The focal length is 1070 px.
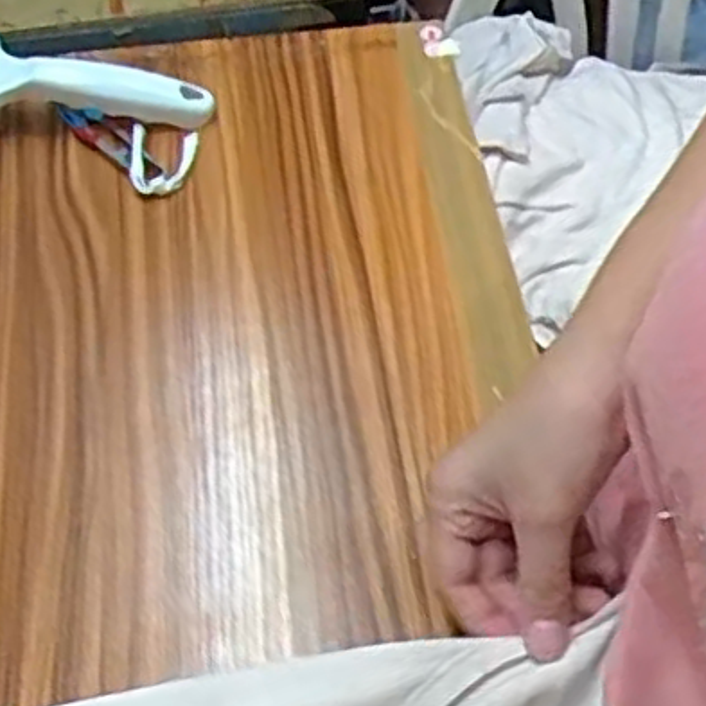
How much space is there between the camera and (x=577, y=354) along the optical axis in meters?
0.39

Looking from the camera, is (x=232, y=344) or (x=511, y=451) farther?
(x=232, y=344)

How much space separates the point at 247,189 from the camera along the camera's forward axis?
23.60 inches

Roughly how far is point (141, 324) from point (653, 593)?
32.0 cm

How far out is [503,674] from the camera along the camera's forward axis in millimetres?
402

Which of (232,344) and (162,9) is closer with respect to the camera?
(232,344)

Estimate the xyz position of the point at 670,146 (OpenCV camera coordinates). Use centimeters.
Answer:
(24.9, -16.2, 84.0)

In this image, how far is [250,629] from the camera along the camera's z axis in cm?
45.3

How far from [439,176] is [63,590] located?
303 millimetres

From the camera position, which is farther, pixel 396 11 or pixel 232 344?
pixel 396 11

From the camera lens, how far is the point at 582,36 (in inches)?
39.83

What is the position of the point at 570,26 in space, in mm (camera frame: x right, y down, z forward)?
(207, -311, 1011)

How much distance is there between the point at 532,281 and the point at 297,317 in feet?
0.92

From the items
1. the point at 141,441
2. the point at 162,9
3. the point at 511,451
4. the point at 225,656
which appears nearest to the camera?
the point at 511,451

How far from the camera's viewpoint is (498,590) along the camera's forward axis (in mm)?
432

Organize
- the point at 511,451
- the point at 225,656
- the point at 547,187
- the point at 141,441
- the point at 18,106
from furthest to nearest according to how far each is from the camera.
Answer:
the point at 547,187, the point at 18,106, the point at 141,441, the point at 225,656, the point at 511,451

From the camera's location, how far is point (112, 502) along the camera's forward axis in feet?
1.62

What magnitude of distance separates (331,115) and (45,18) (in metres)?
0.21

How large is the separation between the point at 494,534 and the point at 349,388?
0.401 feet

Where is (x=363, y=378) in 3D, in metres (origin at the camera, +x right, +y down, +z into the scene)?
(0.005, 0.012, 0.525)

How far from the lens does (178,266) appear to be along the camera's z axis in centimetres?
57.5

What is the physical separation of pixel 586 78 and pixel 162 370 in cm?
54.6

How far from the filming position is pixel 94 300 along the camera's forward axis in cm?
56.6
